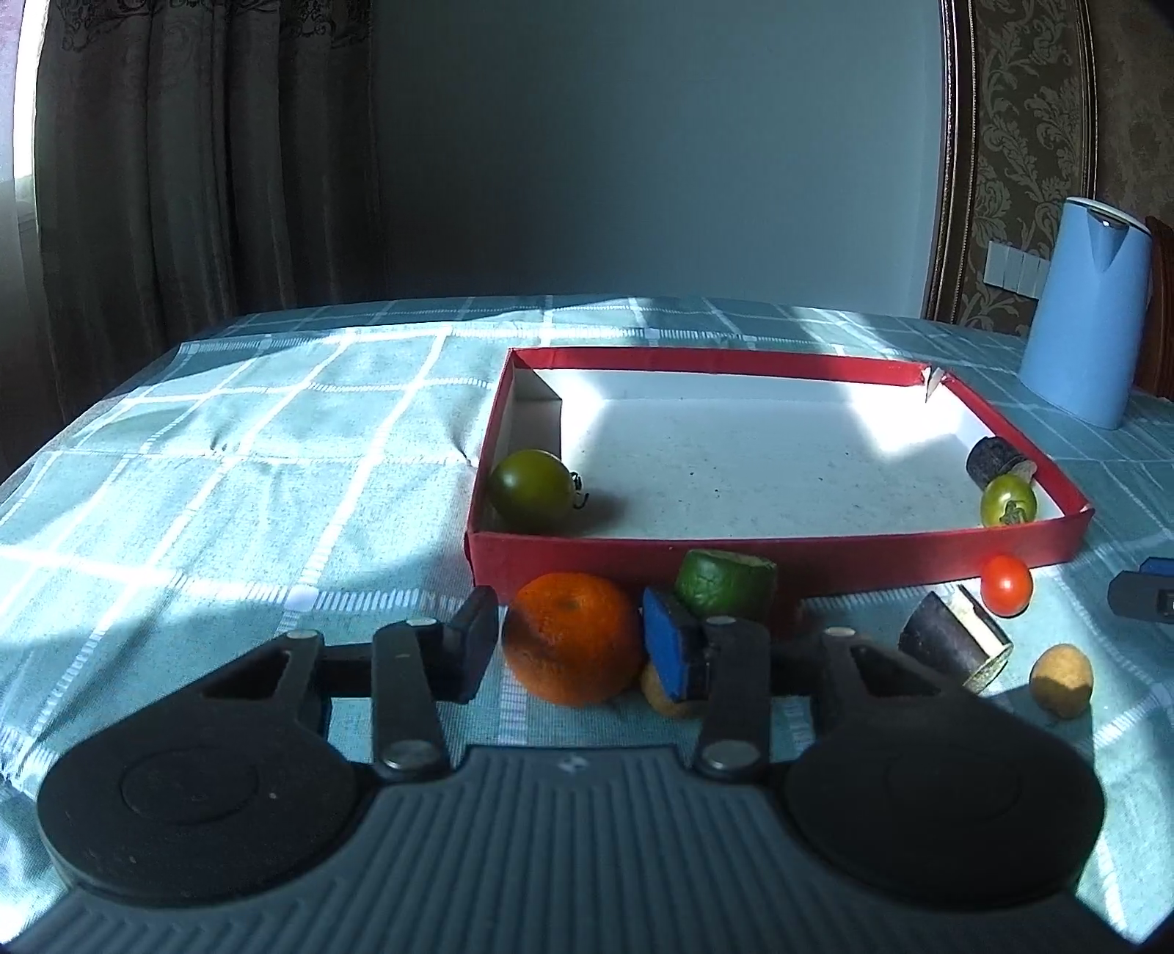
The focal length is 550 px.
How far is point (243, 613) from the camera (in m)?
0.181
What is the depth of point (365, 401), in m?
0.345
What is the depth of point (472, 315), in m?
0.527
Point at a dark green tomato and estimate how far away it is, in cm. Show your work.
Pixel: (532, 485)
Edges: (506, 458), (559, 523)
Size in the image = √((559 - 506)² + (523 - 458)²) = 84 px
Real size ≈ 3.4 cm
Distance from the camera = focal length · real size / size in the image = 550 · 3.4 / 84 = 22.3 cm
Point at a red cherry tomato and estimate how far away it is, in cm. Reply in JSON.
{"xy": [1009, 584], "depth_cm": 17.4}
